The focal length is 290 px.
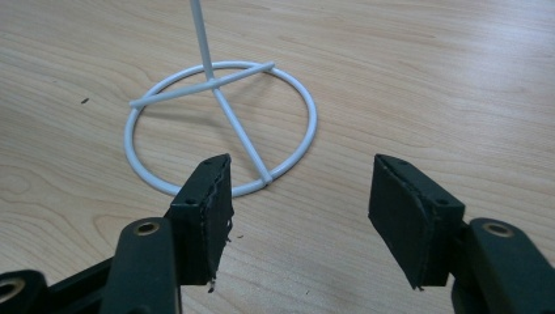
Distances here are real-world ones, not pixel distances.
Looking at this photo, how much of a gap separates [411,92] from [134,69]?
23.5 centimetres

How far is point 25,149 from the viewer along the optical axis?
19.3 cm

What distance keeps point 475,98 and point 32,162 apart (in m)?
0.319

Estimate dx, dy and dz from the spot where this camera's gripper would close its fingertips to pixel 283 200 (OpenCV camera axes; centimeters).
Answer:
(-0.5, 1.9, 5.2)

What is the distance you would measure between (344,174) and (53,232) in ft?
0.554

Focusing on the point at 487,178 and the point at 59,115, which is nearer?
the point at 487,178

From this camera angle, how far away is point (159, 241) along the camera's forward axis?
62 mm

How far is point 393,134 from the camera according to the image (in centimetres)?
19.5

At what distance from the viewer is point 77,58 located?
264 millimetres

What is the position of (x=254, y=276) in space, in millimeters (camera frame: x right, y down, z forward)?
(-11, 59, 138)

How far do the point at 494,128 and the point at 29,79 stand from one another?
1.222 ft

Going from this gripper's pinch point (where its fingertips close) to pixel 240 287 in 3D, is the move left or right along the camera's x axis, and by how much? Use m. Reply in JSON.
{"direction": "left", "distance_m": 0.026}

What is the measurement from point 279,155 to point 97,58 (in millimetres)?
207

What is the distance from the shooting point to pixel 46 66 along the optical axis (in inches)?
10.13

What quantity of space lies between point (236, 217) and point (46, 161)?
13.7 cm

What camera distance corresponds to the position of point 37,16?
319 mm

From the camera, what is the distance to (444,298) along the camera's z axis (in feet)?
0.416

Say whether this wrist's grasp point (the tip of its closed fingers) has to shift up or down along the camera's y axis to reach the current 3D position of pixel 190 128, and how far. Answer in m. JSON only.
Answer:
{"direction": "up", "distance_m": 0.026}

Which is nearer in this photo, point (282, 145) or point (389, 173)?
point (389, 173)

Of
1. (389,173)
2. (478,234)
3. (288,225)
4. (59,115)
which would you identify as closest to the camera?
(478,234)

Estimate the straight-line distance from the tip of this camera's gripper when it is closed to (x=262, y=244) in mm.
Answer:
56

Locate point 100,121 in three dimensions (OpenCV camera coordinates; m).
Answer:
(-0.132, -0.027, 0.210)

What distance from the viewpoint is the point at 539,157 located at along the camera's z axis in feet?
0.592

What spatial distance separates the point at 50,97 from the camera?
229 mm

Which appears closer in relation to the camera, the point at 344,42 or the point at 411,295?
the point at 411,295

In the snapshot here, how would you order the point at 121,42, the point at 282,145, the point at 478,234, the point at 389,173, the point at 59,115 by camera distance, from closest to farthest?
the point at 478,234, the point at 389,173, the point at 282,145, the point at 59,115, the point at 121,42

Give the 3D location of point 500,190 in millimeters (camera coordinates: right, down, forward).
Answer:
(131, 20, 165)
